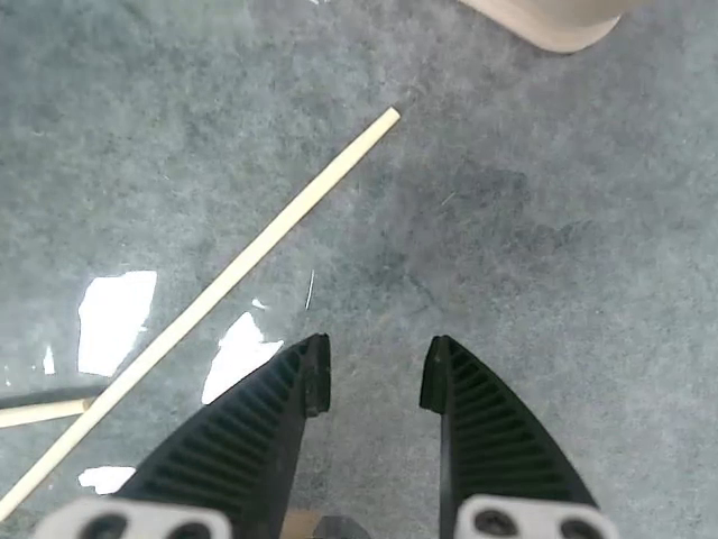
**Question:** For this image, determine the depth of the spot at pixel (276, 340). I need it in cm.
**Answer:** 17.5

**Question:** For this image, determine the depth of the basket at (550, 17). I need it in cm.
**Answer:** 14.7

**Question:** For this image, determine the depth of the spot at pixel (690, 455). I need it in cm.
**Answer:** 19.3

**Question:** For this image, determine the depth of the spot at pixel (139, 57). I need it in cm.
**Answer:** 15.7

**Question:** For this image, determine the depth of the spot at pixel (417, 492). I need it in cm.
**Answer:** 18.8

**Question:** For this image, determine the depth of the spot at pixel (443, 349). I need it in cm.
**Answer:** 12.5

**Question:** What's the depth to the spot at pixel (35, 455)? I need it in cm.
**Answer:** 17.7

